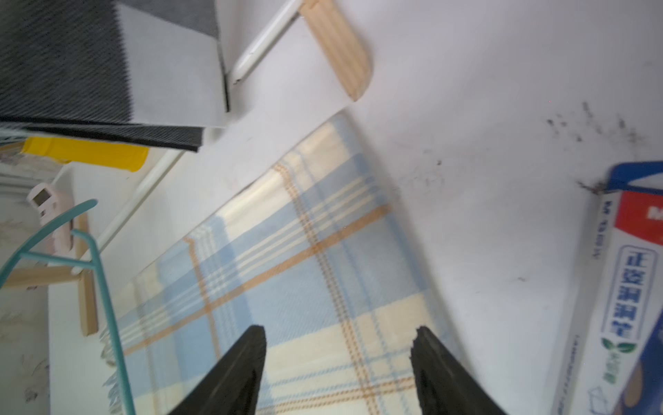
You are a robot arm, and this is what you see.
The side of the gripper that the yellow bucket at (111, 154) is on is the left.
Along the camera's viewing axis, the yellow bucket at (111, 154) is 34.2 centimetres out.
